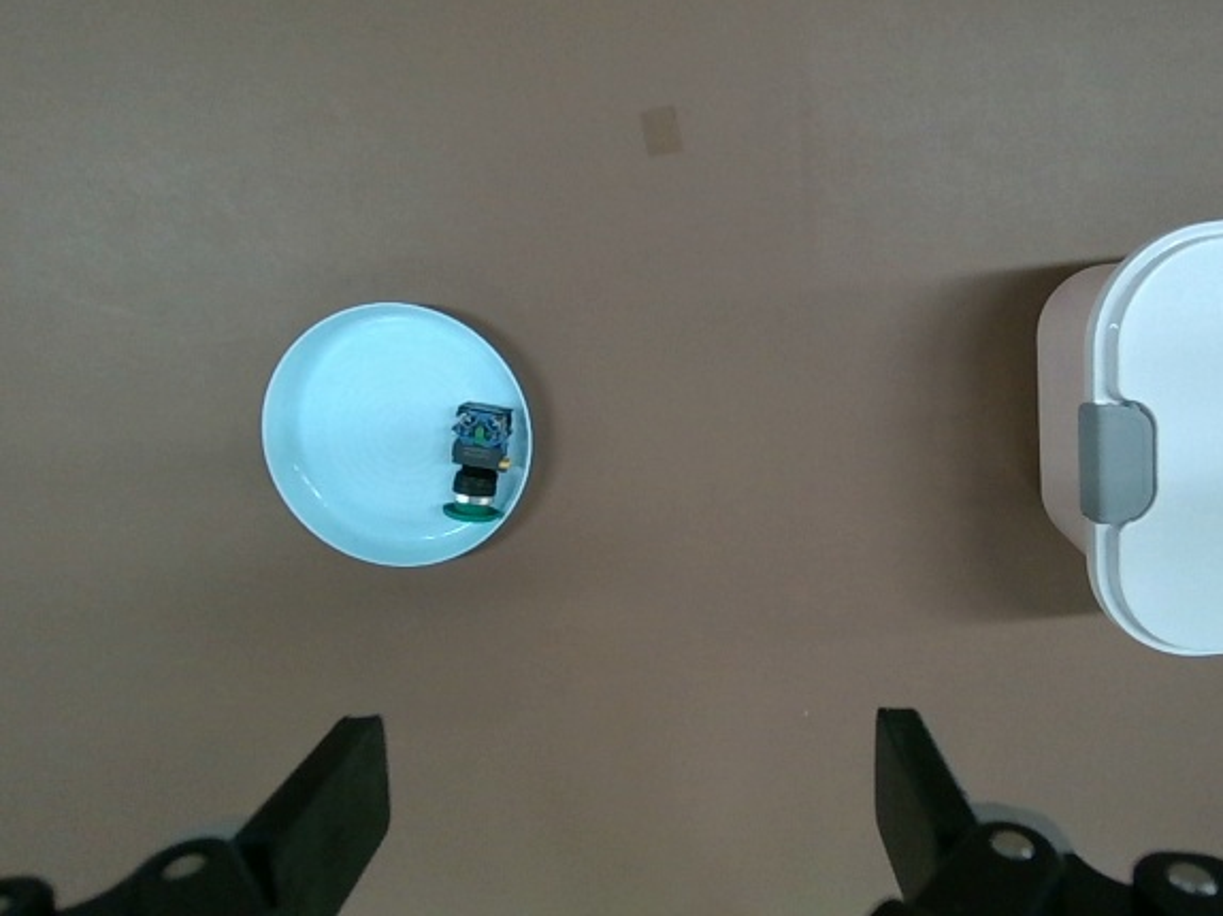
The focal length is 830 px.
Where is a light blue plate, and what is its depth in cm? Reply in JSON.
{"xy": [367, 393], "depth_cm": 57.7}
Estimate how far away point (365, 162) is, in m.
0.550
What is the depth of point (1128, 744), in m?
0.629
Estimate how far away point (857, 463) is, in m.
0.588
